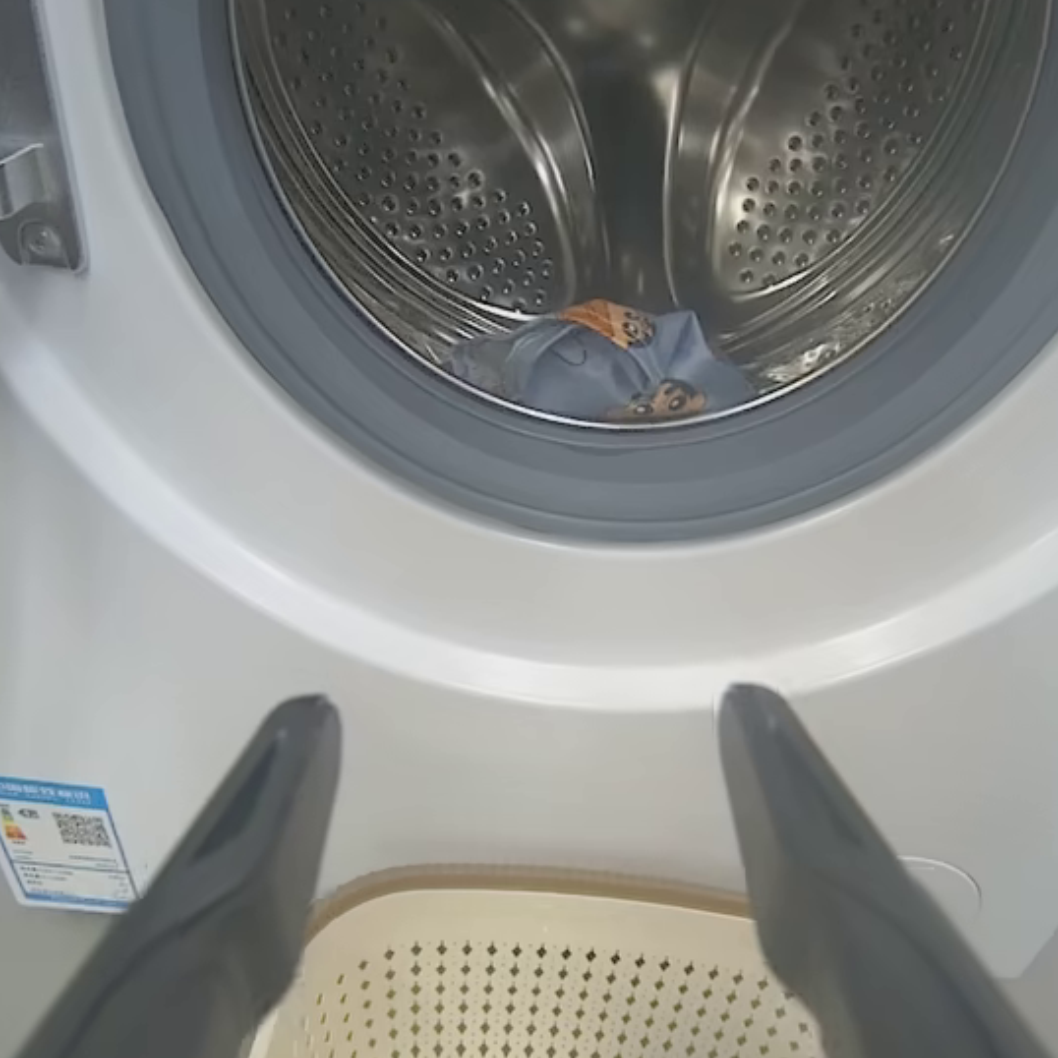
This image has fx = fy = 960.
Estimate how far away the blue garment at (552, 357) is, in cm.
41.2
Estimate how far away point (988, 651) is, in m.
0.389
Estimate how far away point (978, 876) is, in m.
0.477
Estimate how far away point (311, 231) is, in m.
0.355
